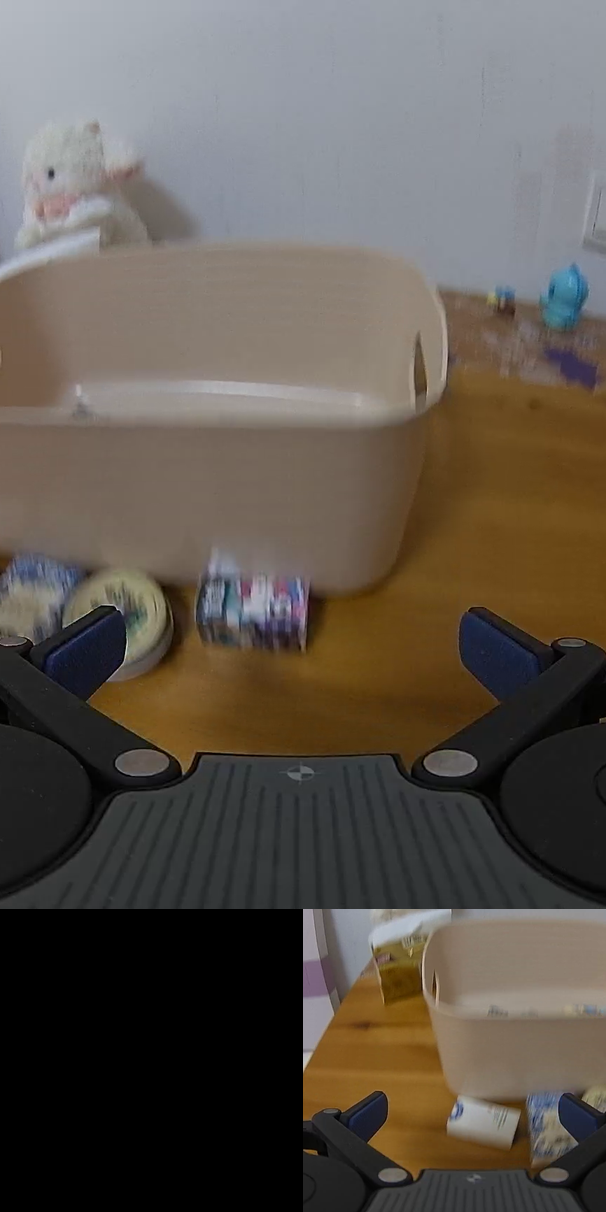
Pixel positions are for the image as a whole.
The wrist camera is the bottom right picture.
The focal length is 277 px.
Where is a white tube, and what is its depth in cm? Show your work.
Position in the image: (483, 1121)
Opposite edges: (450, 1114), (516, 1130)
Span in the image = √((516 - 450)² + (1130 - 1114)²) = 68 px
Actual span ≈ 6.0 cm
Depth = focal length · actual span / span in the image = 277 · 6.0 / 68 = 24.4 cm
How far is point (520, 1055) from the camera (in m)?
0.20
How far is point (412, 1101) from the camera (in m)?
0.27
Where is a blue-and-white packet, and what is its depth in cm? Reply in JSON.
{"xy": [547, 1126], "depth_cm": 21.7}
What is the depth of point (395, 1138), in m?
0.23
